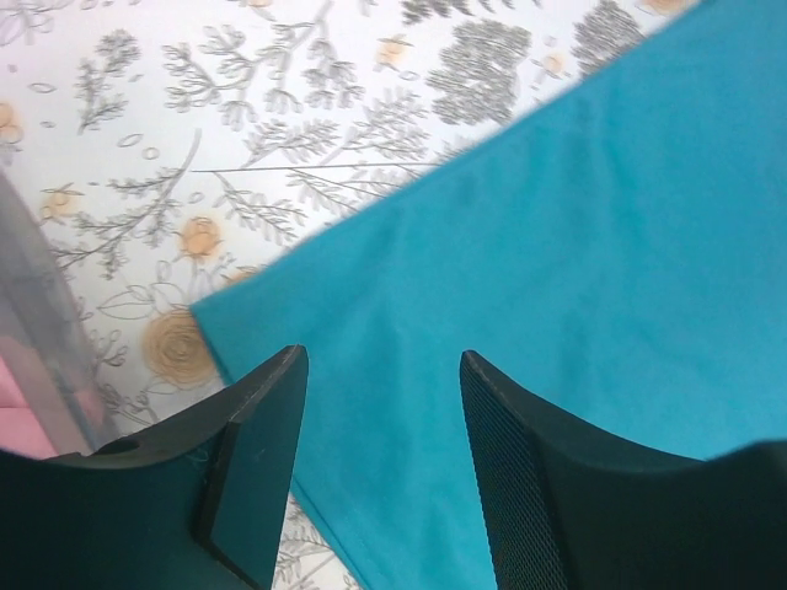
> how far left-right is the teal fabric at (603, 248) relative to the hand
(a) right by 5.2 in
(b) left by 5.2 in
(a) right by 5.2 in
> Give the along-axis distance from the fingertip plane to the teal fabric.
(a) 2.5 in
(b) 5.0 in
(b) 5.0 in
